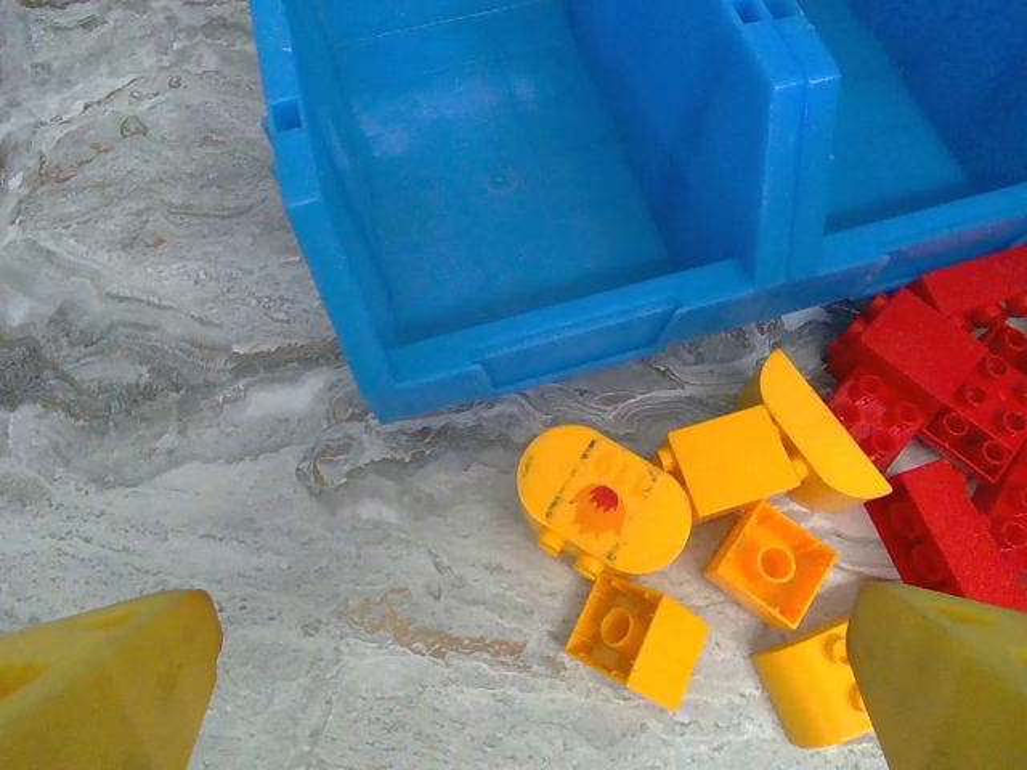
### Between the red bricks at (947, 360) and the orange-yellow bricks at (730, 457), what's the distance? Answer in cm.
9.4 cm.

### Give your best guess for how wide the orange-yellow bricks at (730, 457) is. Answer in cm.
4.0 cm.

